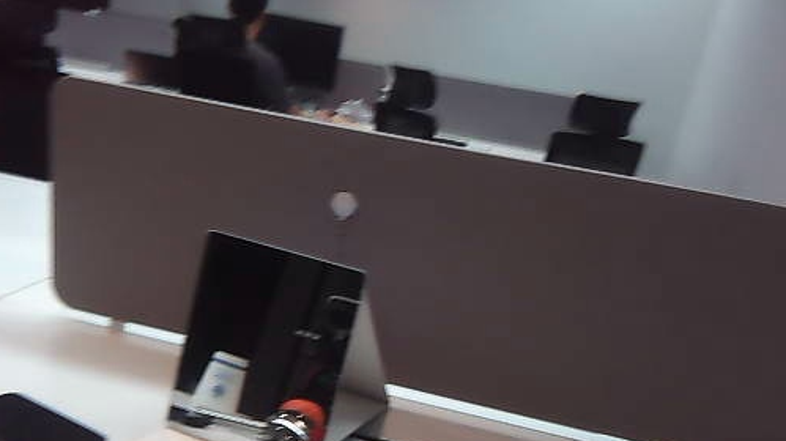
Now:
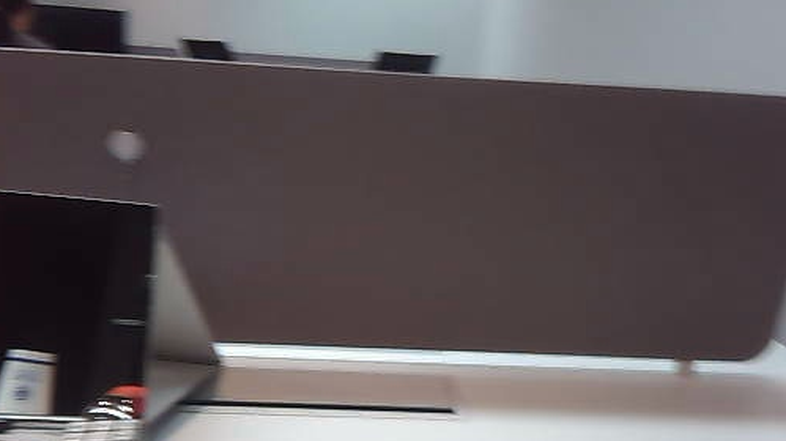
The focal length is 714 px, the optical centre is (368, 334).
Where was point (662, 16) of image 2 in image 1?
out of view
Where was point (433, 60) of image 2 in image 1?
[637, 108]
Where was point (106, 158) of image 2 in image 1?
[327, 213]
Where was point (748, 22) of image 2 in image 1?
out of view
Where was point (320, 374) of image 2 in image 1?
[476, 431]
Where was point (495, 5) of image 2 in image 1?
[715, 57]
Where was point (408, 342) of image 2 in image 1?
[564, 418]
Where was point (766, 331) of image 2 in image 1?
out of view
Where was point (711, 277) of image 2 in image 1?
out of view
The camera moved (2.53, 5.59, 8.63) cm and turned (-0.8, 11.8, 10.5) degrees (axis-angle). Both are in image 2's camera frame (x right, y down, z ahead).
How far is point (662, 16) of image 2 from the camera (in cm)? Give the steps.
Same point in image 1: out of view, so can't triangulate
Estimated depth: about 200.9 cm
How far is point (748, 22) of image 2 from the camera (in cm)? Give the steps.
Same point in image 1: out of view, so can't triangulate
Estimated depth: about 155.3 cm
